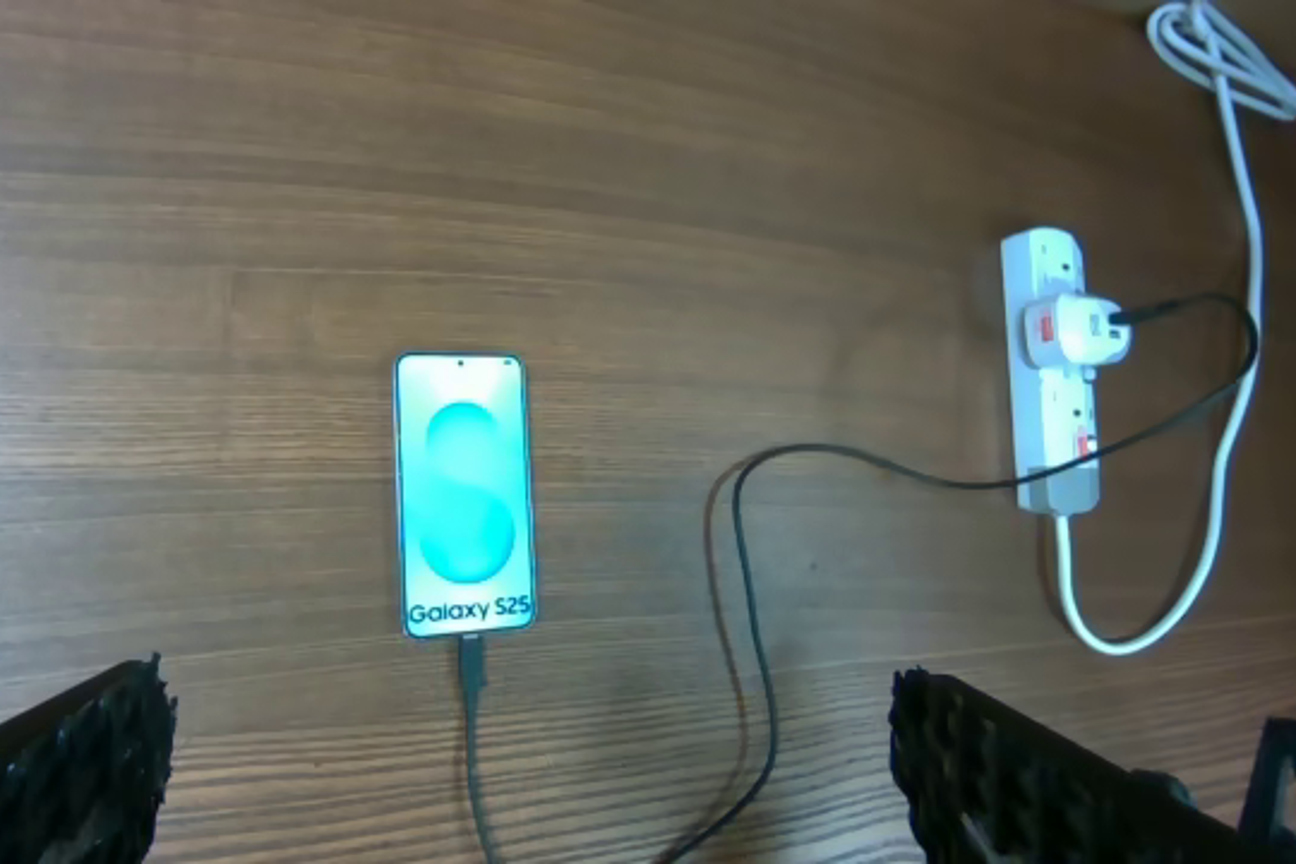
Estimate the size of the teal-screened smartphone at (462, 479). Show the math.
Real size: about 14.4 cm
Opposite edges: (456, 356), (470, 632)
Size in pixels = sqrt((470 - 456)^2 + (632 - 356)^2) = 276 px
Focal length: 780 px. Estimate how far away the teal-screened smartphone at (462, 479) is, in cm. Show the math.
Distance from the camera = focal length * real size / size in pixels = 780 * 14.4 / 276 = 40.7 cm
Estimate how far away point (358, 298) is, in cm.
40.8
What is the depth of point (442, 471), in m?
0.41
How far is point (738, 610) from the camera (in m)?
0.47
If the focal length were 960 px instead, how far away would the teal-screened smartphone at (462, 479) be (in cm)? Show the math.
Distance from the camera = focal length * real size / size in pixels = 960 * 14.4 / 276 = 50.1 cm
